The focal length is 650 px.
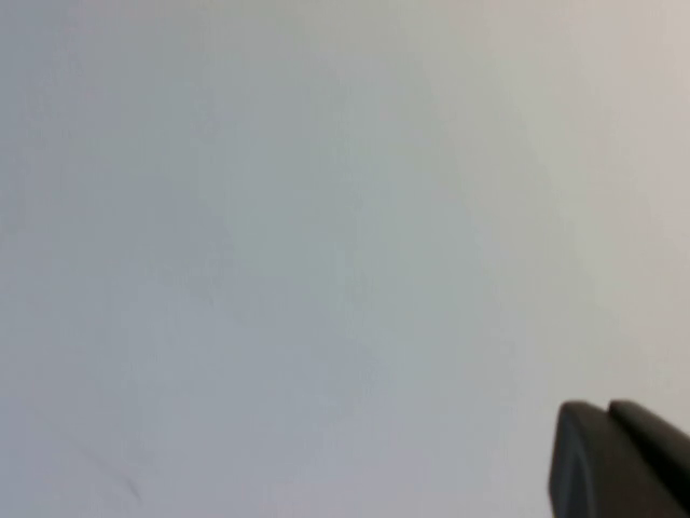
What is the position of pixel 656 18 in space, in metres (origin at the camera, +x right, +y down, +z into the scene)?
(0.253, -0.205, 0.531)

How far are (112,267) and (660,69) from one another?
483mm

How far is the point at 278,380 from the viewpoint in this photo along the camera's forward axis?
572mm

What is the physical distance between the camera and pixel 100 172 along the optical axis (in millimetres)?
554

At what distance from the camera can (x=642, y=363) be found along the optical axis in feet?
1.851

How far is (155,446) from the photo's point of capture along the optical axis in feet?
1.913

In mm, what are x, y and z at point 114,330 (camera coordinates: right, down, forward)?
(-198, 50, 571)

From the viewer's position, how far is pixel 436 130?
1.785 ft

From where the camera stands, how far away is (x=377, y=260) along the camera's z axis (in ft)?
1.828

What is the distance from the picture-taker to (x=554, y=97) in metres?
0.538

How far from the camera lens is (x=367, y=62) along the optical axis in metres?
0.538

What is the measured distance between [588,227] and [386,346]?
19.6 cm

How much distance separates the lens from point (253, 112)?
0.547 metres

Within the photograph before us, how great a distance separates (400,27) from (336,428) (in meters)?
0.343

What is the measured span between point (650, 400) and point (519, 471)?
0.418ft

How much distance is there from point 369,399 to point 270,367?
91mm

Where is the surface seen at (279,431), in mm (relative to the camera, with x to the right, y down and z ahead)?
(-55, 139, 576)

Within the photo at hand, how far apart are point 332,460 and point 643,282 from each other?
1.005 ft
